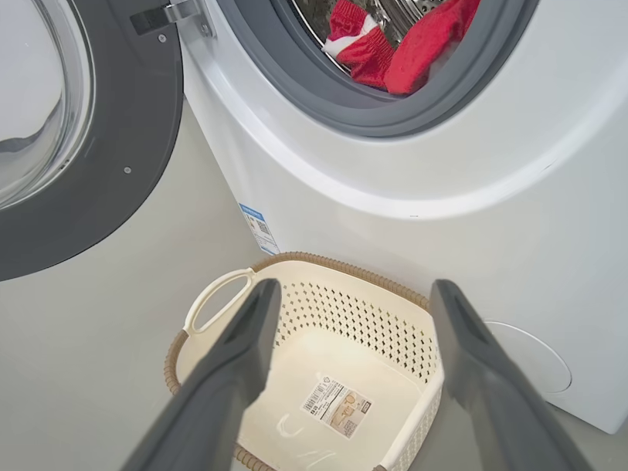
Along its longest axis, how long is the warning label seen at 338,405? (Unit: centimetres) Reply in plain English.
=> It comes to about 7.3 centimetres.
